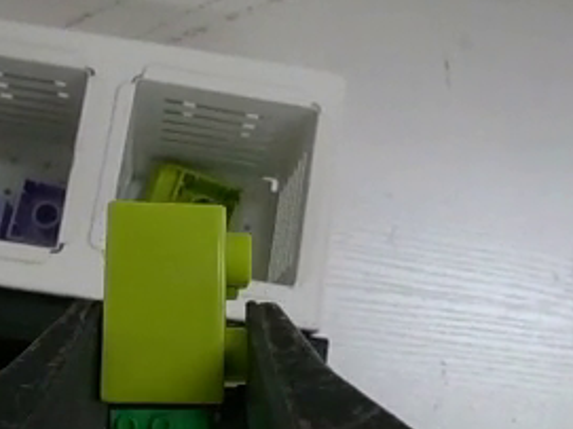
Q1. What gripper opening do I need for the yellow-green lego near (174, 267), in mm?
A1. 18 millimeters

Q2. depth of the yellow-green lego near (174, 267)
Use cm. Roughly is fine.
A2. 13 centimeters

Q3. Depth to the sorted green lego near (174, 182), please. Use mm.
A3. 413 millimeters

